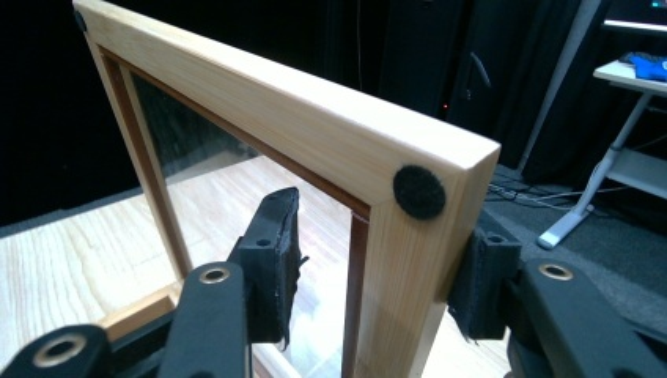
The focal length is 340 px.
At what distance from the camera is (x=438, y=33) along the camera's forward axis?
1.345 metres

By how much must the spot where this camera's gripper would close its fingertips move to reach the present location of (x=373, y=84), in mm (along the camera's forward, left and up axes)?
(1503, -183, 500)

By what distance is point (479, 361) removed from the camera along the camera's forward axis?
13.61 inches

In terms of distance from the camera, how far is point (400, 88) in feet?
5.001

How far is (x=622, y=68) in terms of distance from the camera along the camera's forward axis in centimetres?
113.8

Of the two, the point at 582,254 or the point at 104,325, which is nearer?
the point at 104,325

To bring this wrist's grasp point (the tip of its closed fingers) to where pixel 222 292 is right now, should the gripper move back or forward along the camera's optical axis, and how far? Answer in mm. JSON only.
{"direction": "back", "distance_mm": 50}

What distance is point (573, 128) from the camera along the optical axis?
5.705 feet

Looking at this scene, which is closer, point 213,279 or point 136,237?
point 213,279

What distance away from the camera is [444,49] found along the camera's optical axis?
1.361 metres

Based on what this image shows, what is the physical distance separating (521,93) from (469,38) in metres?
0.642

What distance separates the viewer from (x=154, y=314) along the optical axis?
296 mm

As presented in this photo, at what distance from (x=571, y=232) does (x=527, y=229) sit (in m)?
0.206

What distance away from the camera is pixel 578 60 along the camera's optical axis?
159.1cm

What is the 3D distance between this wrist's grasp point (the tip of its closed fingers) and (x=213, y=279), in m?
0.057

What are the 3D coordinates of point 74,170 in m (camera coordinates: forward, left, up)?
(1.167, 0.888, 0.062)

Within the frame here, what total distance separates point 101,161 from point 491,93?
1.767 m

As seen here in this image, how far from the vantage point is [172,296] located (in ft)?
0.974

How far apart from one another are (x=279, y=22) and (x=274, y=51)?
0.344 ft

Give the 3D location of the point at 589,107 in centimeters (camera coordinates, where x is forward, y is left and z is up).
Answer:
(166.3, -125.6, 39.7)

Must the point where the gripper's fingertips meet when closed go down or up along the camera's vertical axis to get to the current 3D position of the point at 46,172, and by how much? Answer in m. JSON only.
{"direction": "up", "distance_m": 0.061}

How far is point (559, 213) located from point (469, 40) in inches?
38.58

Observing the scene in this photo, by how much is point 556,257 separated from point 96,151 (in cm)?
183.0

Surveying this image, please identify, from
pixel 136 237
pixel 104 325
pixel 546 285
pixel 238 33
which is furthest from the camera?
pixel 238 33

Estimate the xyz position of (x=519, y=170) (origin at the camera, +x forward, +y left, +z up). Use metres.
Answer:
(2.027, -1.113, 0.107)

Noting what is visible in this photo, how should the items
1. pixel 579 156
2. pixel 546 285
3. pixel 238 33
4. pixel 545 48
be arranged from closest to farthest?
pixel 546 285 → pixel 238 33 → pixel 545 48 → pixel 579 156

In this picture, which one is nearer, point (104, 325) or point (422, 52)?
point (104, 325)
